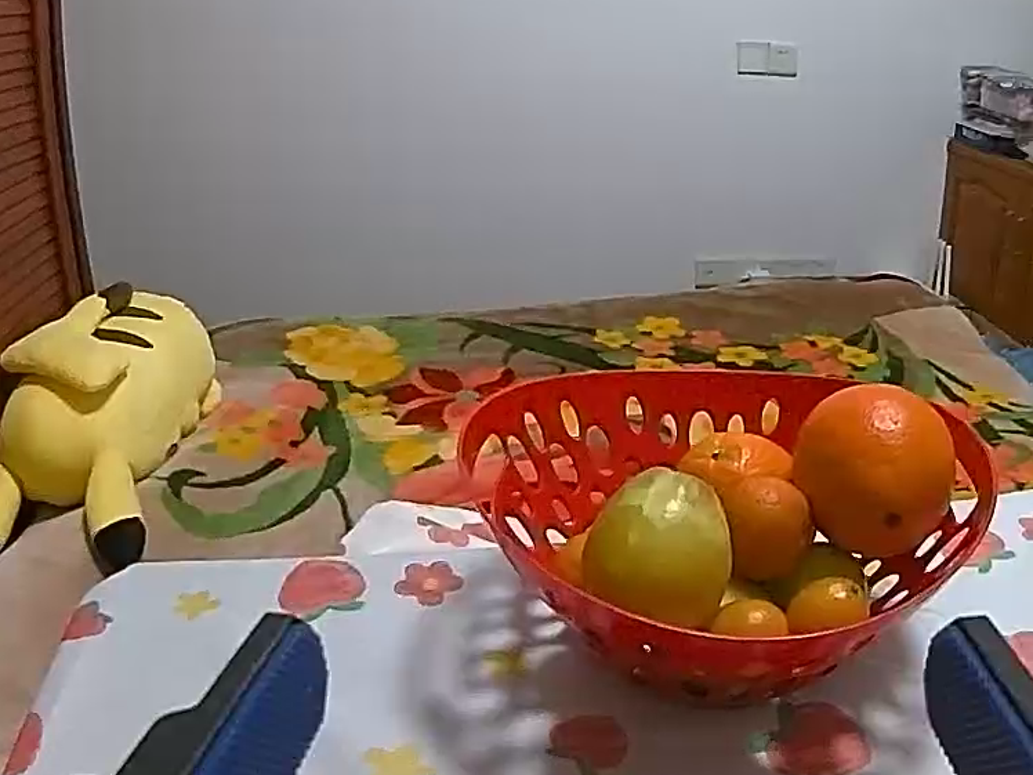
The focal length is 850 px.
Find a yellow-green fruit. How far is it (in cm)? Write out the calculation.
Pixel: (659, 546)
Opposite edges: (642, 614), (680, 474)
Apparent size = √((680 − 642)² + (614 − 474)²) = 145 px
Real size ≈ 5.5 cm
Distance from the camera = focal length × real size / apparent size = 850 × 5.5 / 145 = 32.2 cm
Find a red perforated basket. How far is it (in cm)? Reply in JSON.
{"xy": [524, 445], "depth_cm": 43.0}
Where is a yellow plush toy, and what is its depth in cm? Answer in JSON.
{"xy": [107, 391], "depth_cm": 84.6}
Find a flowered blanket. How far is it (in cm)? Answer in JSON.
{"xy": [362, 370], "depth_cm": 129.1}
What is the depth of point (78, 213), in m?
1.08
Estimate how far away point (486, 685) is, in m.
0.37
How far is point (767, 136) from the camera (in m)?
2.20
